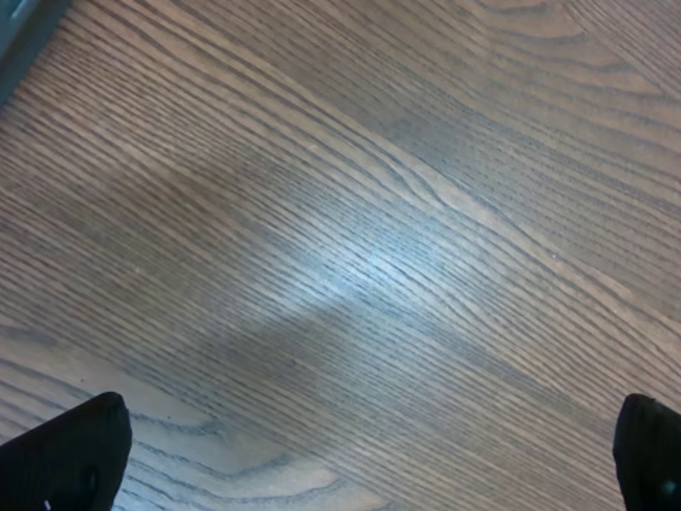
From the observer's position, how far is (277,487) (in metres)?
0.223

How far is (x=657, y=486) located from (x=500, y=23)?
0.247 m

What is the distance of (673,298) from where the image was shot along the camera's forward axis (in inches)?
10.43

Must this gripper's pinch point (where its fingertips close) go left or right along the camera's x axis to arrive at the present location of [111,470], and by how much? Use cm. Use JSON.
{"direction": "left", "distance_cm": 4.9}

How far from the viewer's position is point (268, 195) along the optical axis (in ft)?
0.743

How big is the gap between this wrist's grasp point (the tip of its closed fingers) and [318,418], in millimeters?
140

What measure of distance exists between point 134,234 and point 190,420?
0.294 ft

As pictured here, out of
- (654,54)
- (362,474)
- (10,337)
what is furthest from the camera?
(654,54)

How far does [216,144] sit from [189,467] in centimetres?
15.2

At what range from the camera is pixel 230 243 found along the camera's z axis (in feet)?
0.731

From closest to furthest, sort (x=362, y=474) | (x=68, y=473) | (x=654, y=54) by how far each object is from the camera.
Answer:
(x=68, y=473), (x=362, y=474), (x=654, y=54)

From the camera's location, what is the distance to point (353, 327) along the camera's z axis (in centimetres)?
23.1

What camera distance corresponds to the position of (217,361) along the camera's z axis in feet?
0.722

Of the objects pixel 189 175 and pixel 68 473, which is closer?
pixel 68 473

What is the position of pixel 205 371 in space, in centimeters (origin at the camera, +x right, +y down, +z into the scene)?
(-6.3, 5.4, 21.9)

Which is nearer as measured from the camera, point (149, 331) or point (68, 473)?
point (68, 473)

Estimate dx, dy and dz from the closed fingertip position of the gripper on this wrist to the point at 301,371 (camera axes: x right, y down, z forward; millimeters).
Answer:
(-23, 22, 131)

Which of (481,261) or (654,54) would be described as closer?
(481,261)

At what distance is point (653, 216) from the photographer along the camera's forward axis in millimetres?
264

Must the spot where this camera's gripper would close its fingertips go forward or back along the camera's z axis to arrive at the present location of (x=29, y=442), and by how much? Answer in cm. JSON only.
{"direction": "back", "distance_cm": 2.1}

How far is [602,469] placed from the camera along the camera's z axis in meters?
0.252

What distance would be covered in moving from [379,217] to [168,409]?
5.33 inches

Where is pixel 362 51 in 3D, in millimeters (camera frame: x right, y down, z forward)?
(12, -105, 237)

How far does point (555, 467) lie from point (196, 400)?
19.5 centimetres

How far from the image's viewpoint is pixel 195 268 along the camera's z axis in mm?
220

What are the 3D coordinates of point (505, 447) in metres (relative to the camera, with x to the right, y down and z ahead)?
(0.089, 0.104, 0.243)

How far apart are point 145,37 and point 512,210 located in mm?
203
